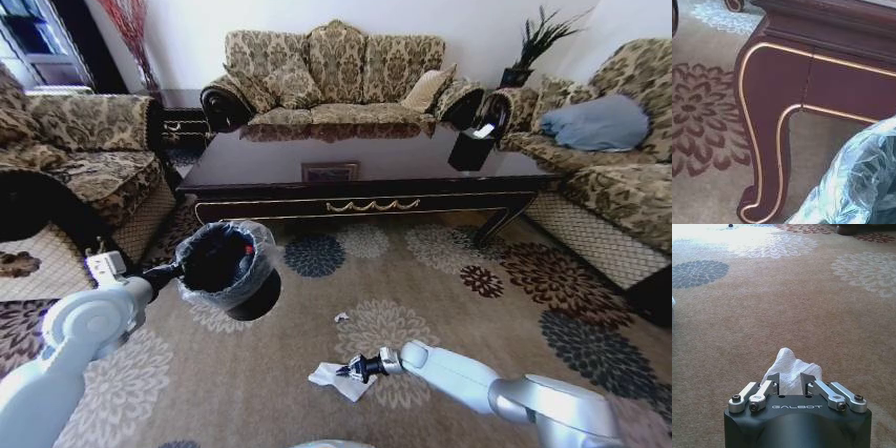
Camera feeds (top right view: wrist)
**Question:** Depth of the spot at pixel (706, 51) from the viewer?
[a] 273.3 cm
[b] 150.4 cm
**Answer:** [b]

**Question:** what depth is the spot at pixel (726, 103) at
[a] 274.2 cm
[b] 81.2 cm
[c] 182.8 cm
[d] 121.8 cm
**Answer:** [d]

**Question:** Give me the depth of the spot at pixel (693, 198).
[a] 399.2 cm
[b] 87.0 cm
[c] 186.3 cm
[d] 40.6 cm
**Answer:** [b]

**Question:** Checking: how far is the spot at pixel (719, 86) from the spot at pixel (726, 103)?
[a] 10.5 cm
[b] 2.0 cm
[c] 6.0 cm
[d] 3.5 cm
**Answer:** [a]

**Question:** Say the depth of the spot at pixel (823, 144).
[a] 417.7 cm
[b] 807.2 cm
[c] 216.1 cm
[d] 111.8 cm
**Answer:** [d]

**Question:** Would you say the spot at pixel (861, 26) lies more than 39 cm from where the camera is?
[a] No
[b] Yes
**Answer:** [b]

**Question:** The spot at pixel (842, 43) vs the spot at pixel (719, 86): is the first one farther from the camera?
[a] Yes
[b] No
**Answer:** [b]

